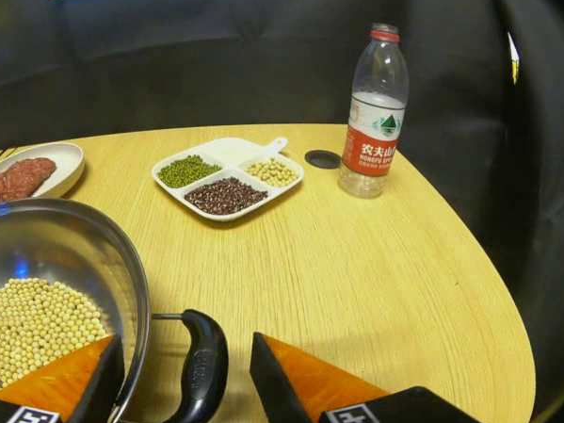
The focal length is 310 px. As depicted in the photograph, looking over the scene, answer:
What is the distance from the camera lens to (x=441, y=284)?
10.16 inches

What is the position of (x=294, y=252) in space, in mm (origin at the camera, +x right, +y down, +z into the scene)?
(13, 43, 282)

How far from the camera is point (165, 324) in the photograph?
20.3 centimetres

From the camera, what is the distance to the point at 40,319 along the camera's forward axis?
6.52 inches

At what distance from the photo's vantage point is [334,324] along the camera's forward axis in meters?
0.22

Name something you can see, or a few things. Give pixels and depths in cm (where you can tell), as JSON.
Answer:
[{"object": "dark cap", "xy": [323, 159], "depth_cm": 44.5}, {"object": "pot", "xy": [24, 246], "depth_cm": 19.3}, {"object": "water bottle", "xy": [375, 113]}]

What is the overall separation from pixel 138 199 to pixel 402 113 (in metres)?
0.33

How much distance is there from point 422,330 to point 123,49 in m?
0.61

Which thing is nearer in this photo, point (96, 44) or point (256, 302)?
point (256, 302)

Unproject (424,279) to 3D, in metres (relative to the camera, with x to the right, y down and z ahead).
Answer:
(0.142, 0.070, 0.263)

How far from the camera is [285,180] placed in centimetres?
36.9

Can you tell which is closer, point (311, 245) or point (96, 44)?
point (311, 245)

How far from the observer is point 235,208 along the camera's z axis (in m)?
0.31

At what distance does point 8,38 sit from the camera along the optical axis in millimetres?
310

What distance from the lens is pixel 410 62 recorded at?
0.51 meters

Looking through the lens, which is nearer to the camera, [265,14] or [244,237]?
[244,237]

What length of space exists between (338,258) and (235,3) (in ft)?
1.57

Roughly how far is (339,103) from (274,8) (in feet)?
0.77
